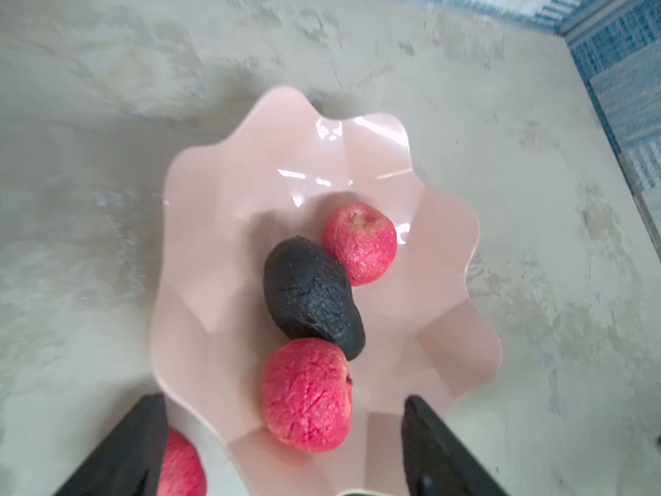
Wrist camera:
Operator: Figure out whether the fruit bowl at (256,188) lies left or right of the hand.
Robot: left
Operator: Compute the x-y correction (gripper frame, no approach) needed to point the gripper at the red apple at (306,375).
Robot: right by 0.01 m, down by 0.07 m
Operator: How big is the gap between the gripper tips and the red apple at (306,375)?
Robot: 0.10 m
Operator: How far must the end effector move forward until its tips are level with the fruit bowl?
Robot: 0.19 m
